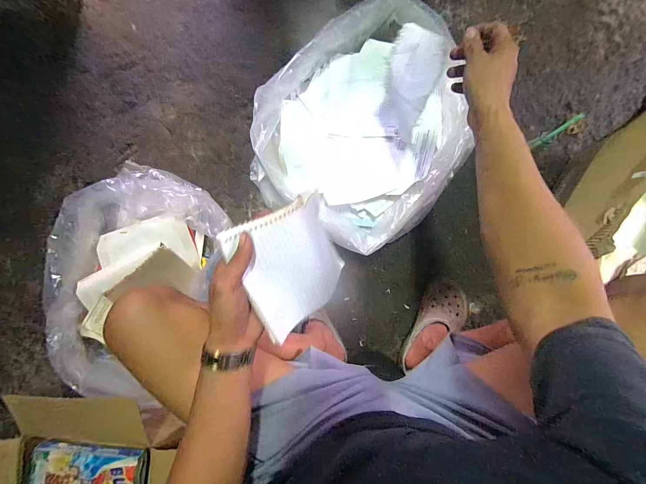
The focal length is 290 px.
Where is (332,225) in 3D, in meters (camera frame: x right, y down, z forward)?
(0.022, -0.037, 0.654)

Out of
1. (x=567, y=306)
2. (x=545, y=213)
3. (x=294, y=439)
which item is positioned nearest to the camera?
(x=567, y=306)

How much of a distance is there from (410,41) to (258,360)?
1.965 ft

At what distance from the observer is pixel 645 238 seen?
2.057ft

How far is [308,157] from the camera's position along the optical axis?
0.76 m

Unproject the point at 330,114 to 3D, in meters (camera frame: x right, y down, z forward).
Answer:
(0.018, -0.324, 0.746)

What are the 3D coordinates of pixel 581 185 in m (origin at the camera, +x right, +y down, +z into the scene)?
(0.504, -0.111, 0.573)

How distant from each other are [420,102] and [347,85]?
0.33 metres

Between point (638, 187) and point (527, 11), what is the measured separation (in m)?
0.63

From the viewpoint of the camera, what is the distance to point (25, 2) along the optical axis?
3.063 feet

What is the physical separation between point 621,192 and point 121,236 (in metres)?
1.10

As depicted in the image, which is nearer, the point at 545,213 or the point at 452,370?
the point at 545,213

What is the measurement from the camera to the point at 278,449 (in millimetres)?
433

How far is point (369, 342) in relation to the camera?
768 millimetres

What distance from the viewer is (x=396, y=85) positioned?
0.55 m

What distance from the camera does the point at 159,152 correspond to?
90.5 centimetres

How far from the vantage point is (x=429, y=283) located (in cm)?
75.7

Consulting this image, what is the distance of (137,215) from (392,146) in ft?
2.36

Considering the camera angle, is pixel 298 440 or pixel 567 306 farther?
pixel 298 440

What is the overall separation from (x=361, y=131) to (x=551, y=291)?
56.8cm

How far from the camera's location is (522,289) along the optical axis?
30.7 cm

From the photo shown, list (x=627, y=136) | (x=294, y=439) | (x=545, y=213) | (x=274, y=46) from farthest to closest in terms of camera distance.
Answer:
1. (x=274, y=46)
2. (x=627, y=136)
3. (x=294, y=439)
4. (x=545, y=213)
